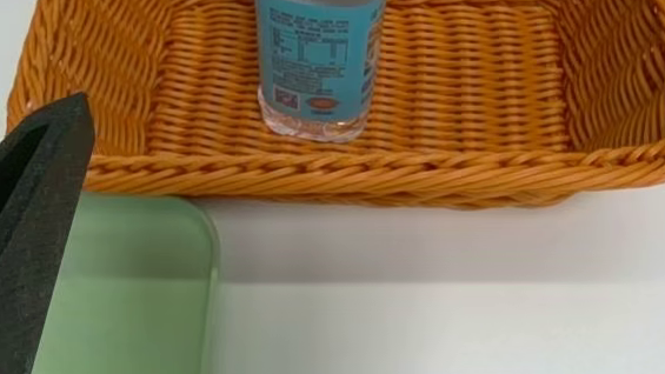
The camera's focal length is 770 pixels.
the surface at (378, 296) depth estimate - 0.371 meters
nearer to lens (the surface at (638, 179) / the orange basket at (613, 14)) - the surface at (638, 179)
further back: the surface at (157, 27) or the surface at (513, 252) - the surface at (157, 27)
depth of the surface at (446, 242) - 0.383 meters
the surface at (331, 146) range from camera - 0.399 meters
